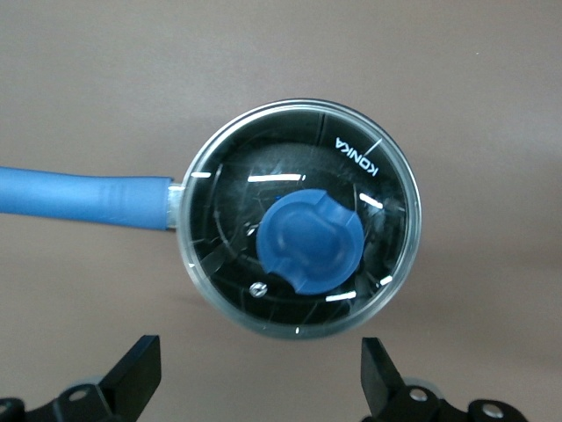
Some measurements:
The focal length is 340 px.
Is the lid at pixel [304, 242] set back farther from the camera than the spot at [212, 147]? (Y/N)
N

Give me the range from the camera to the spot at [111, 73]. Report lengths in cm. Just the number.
30.0

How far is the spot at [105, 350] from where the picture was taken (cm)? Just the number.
34.1

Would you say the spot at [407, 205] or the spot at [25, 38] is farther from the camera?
spot at [25, 38]

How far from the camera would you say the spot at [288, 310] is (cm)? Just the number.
24.0

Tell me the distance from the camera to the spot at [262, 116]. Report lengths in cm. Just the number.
22.5

